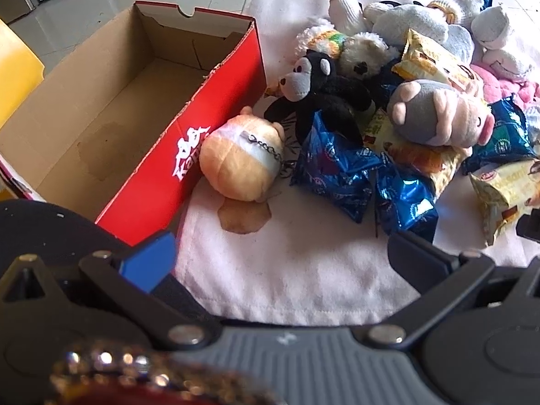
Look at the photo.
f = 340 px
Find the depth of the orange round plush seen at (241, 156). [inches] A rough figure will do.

Around 13 inches.

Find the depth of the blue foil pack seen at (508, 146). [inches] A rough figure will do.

Around 12 inches.

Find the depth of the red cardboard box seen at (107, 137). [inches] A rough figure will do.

Around 17 inches.

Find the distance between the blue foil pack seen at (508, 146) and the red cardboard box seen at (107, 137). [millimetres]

Best guess: 515 millimetres.

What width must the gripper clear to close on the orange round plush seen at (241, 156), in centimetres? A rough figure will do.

Around 8 centimetres, I'd say.

